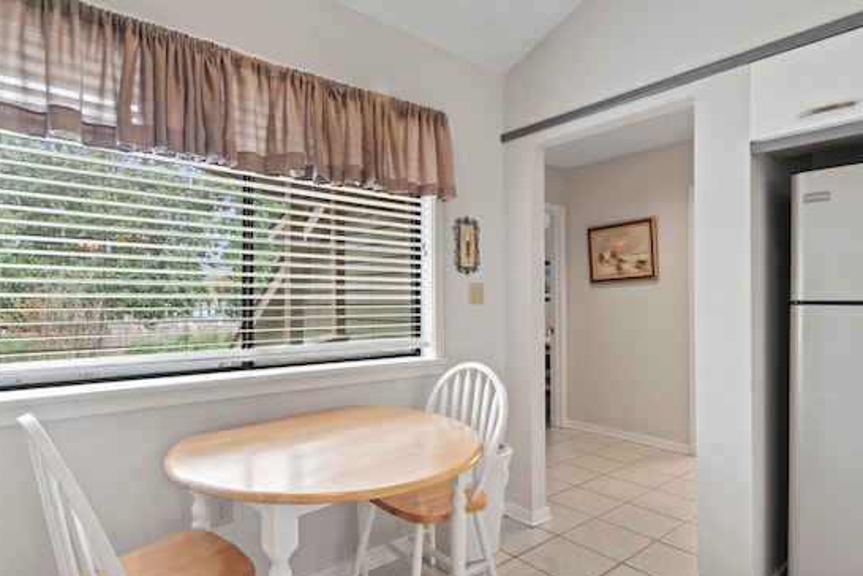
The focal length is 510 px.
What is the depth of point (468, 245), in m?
2.652
